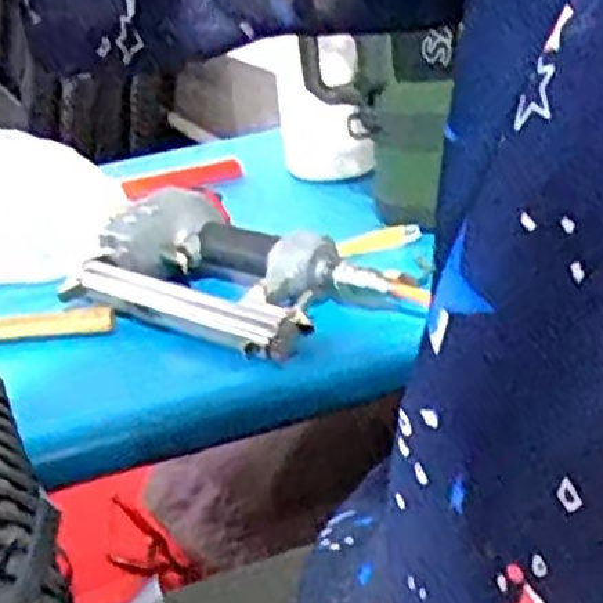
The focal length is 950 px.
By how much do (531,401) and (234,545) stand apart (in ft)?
3.140

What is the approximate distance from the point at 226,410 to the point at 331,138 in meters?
0.448

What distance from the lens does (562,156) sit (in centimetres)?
18.3

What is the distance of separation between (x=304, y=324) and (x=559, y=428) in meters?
0.506

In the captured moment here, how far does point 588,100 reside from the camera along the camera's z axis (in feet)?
0.583

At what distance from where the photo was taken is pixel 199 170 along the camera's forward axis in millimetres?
1127

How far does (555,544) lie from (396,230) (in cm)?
69.9

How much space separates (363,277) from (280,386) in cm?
11.5

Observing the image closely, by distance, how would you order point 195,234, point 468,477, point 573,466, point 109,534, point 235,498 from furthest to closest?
point 109,534
point 235,498
point 195,234
point 468,477
point 573,466

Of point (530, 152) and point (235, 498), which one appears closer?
point (530, 152)

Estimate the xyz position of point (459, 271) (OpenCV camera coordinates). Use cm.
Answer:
(3.4, -0.6, 20.6)

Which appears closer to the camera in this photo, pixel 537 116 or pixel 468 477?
pixel 537 116

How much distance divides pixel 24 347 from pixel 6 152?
0.937ft

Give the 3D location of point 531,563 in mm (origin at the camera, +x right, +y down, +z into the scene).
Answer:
(44, 50, 180)

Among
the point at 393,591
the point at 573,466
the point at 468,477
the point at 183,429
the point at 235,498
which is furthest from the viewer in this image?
the point at 235,498

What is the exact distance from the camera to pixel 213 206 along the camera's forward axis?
0.867 meters

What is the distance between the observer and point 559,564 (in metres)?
0.175

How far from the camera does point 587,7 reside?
17.6cm

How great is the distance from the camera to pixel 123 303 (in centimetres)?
76.1

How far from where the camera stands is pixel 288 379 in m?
0.671

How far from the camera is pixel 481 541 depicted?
0.644 ft

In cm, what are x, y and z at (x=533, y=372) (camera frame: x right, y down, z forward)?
(4.6, 1.4, 19.0)

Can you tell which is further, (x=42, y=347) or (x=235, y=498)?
(x=235, y=498)
